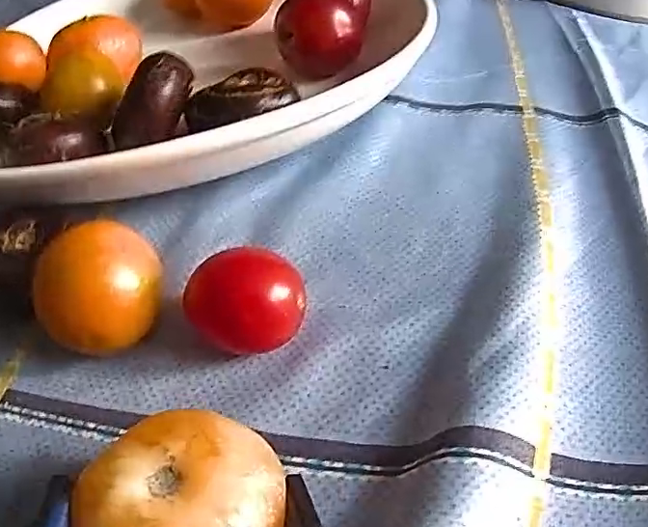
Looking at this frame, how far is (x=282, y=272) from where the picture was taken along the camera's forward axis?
15.3 cm

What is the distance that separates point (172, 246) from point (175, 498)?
0.11 metres

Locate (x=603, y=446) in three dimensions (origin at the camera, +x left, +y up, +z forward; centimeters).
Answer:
(-7.3, -4.2, 13.3)

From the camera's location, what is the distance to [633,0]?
32.7cm

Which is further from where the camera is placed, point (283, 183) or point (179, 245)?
point (283, 183)

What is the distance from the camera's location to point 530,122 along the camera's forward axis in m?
0.24

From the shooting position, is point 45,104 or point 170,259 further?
point 45,104

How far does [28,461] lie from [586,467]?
14.5 centimetres

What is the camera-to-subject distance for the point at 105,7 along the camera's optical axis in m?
0.34

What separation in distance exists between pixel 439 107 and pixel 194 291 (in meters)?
0.15

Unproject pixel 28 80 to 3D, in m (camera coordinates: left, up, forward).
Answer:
(0.127, 0.087, 0.235)

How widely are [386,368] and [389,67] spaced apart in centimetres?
10.4

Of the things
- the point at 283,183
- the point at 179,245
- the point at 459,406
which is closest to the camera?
the point at 459,406

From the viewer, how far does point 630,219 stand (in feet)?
0.62

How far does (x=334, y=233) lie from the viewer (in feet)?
0.64

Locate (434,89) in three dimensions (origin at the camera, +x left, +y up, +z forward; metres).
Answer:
(-0.053, 0.079, 0.262)

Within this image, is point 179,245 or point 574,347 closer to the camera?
point 574,347

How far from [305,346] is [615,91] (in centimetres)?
20.6

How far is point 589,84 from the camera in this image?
0.26 metres

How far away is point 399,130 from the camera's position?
0.24 meters

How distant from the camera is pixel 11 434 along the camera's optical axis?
0.14m

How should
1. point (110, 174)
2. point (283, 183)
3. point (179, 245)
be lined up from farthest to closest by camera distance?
point (283, 183) > point (179, 245) > point (110, 174)

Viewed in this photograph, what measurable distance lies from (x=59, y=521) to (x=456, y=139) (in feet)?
0.64
